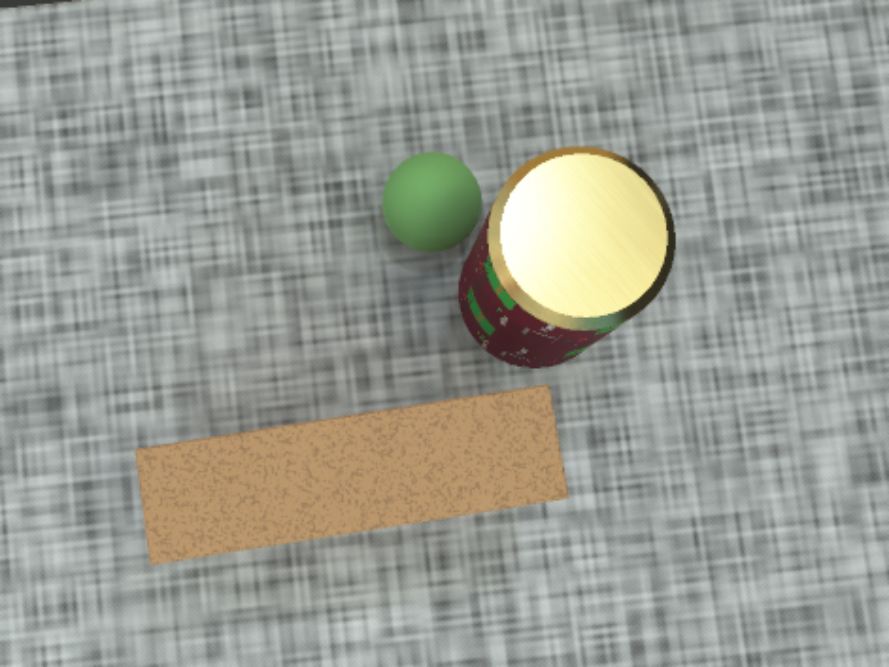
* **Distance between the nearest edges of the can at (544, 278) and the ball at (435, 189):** 0.004 m
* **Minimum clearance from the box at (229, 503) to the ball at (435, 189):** 0.071 m
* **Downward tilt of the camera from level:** 81°
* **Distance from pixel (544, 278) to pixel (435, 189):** 0.100 m
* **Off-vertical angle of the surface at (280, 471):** 90°
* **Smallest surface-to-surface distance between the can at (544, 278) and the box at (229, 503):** 0.019 m
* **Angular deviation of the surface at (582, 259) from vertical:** 90°
